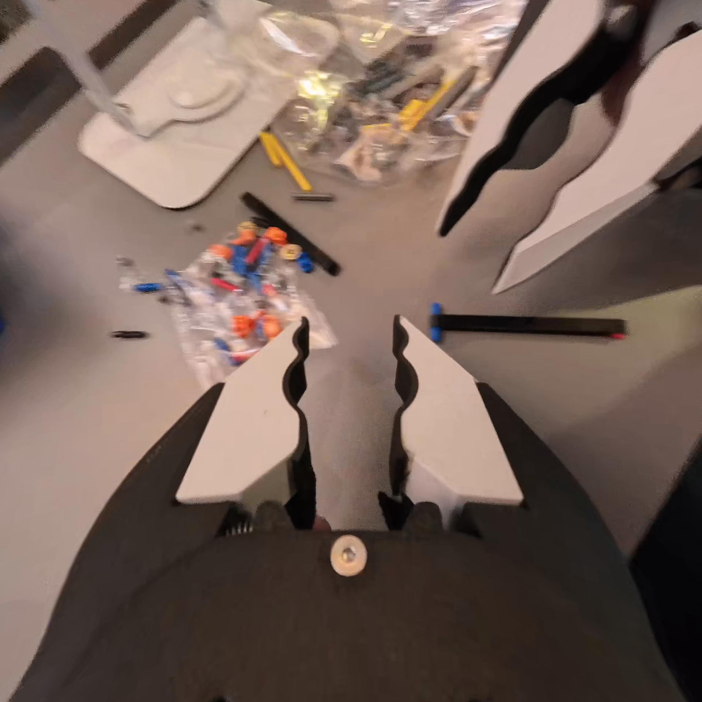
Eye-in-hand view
Q: Estimate the camera's range to the spot at pixel (460, 176).
A: 14.8 centimetres
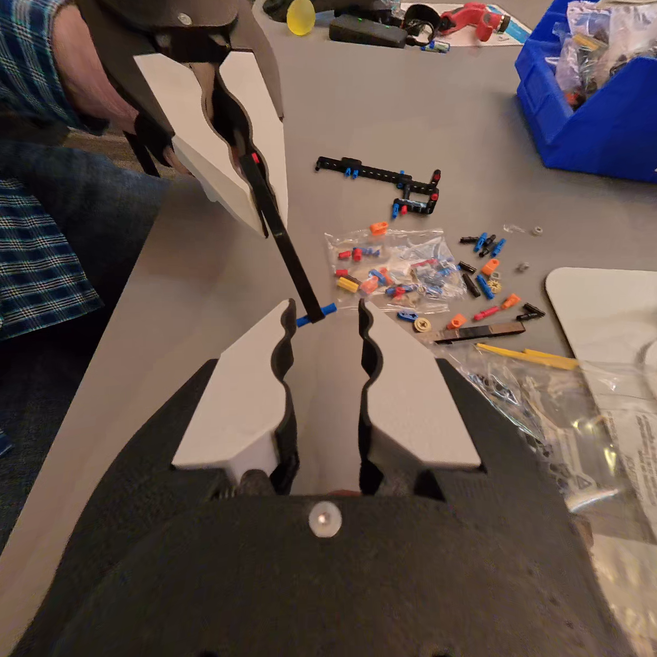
Q: Estimate the camera's range to the spot at pixel (123, 125).
A: 20.9 centimetres
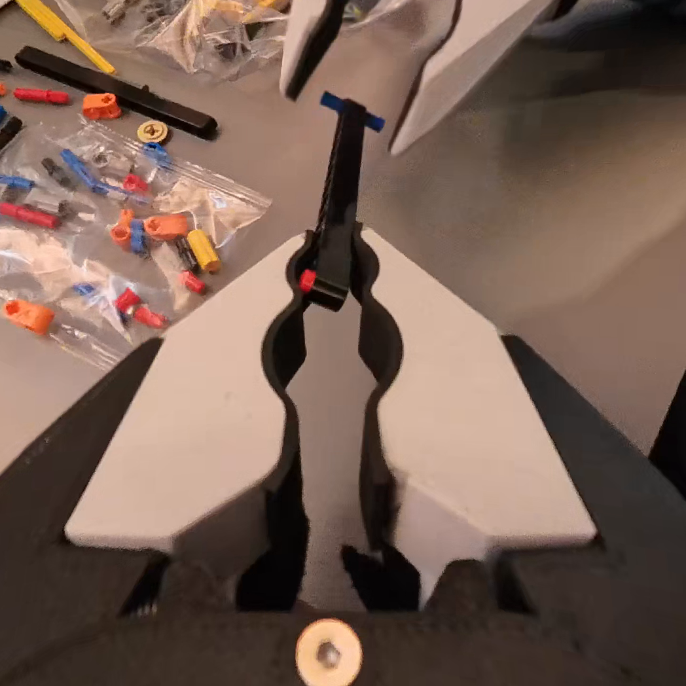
Q: Estimate the camera's range to the spot at pixel (315, 287).
A: 11.6 centimetres
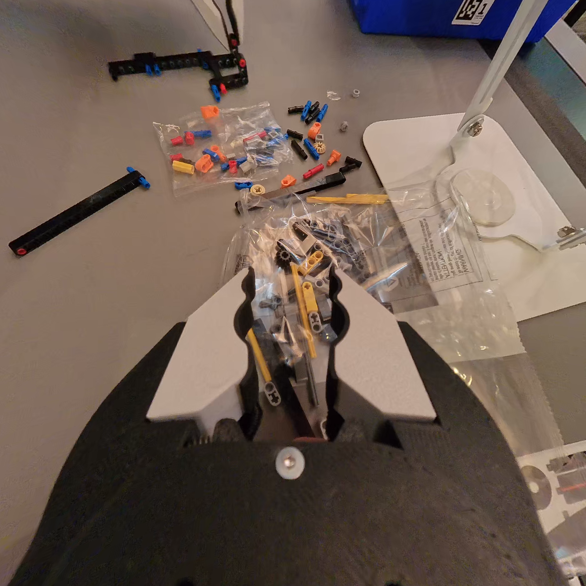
Q: Estimate the camera's range to the spot at pixel (237, 584).
A: 3.6 centimetres
